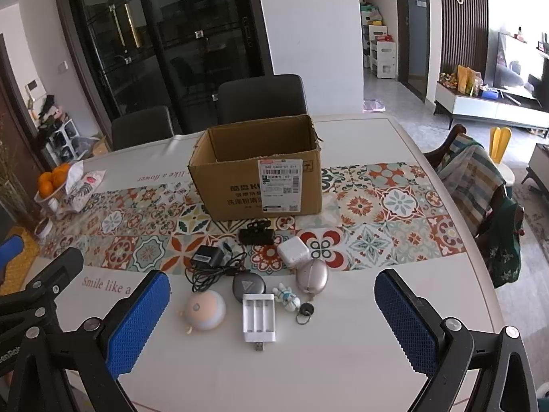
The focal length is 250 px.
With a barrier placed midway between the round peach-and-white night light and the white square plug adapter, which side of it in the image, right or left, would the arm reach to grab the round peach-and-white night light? left
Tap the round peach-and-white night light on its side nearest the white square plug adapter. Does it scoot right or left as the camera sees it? left
